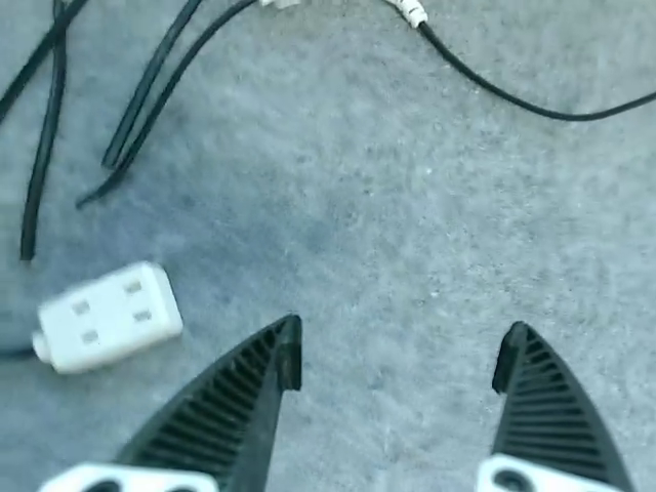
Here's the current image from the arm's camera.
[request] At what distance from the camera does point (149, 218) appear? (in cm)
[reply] Approximately 22.6 centimeters.
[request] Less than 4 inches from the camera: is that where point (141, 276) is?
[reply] no
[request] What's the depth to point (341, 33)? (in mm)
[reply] The depth is 249 millimeters.
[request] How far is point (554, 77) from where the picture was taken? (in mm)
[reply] It's 248 millimeters away.
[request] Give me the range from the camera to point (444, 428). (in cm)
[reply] 21.0 centimeters.
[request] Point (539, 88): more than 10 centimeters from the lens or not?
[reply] yes
